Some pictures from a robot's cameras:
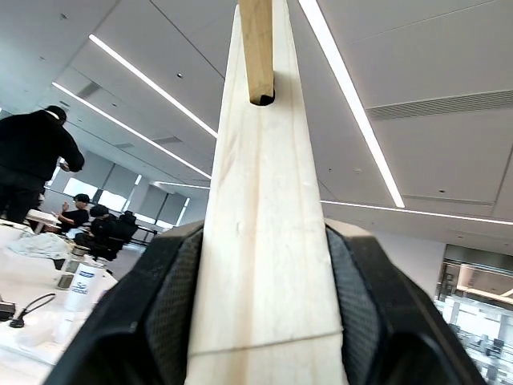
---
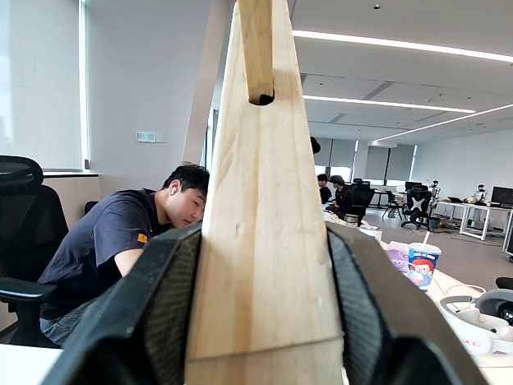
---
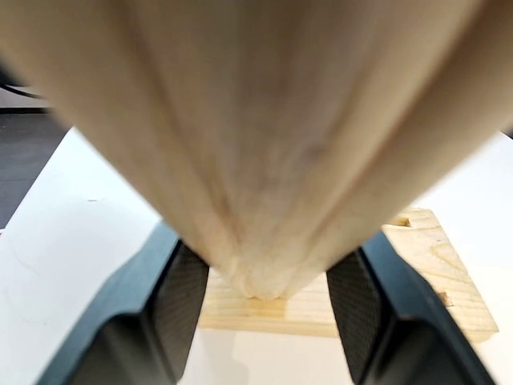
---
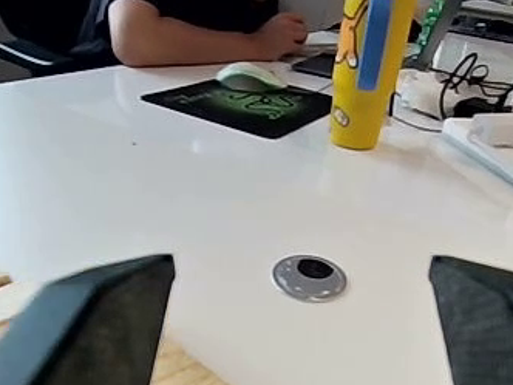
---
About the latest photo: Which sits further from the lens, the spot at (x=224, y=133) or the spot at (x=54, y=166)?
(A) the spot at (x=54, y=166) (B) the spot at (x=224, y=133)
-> B
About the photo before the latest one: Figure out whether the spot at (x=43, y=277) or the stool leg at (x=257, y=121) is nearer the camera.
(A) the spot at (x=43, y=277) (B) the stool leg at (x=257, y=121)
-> B
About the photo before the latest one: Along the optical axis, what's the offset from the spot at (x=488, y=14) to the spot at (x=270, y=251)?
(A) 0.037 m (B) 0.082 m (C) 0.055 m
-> A
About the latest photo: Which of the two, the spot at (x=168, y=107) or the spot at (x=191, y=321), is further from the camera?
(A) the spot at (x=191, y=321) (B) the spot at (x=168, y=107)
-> B
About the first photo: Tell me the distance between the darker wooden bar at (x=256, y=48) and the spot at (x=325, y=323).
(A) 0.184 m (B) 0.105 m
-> B
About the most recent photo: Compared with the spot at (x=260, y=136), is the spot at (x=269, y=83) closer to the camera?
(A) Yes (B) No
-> B
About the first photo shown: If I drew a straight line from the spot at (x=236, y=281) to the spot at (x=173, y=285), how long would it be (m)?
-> 0.019 m
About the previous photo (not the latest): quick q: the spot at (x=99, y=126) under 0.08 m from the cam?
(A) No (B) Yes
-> B
